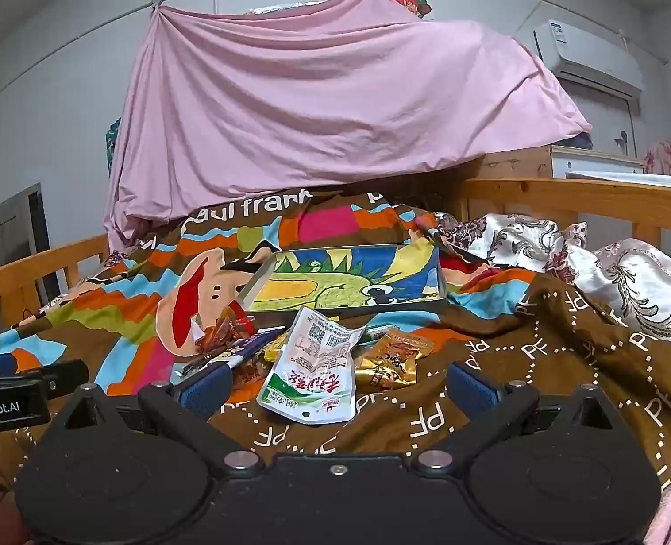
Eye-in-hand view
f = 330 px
1. What is the distance between point 600,128 and point 615,297, measured point to point? I need it in cm.
170.4 cm
2. Need to know if point 291,216 is further from the camera than point 615,297.
Yep
3. Which one's nearer, point 600,128 or point 518,81?
Point 518,81
4. Please determine how far apart point 291,216 and point 358,280 are. I need it in cm.
27.4 cm
5. camera to point 424,521 longer than camera to point 274,22?
Nope
6. What is the distance between the camera and point 358,280? I need it in cm.
63.5 cm
7. How far apart are point 274,22 and point 518,81 in real space, point to point? I need it in cm.
89.8 cm
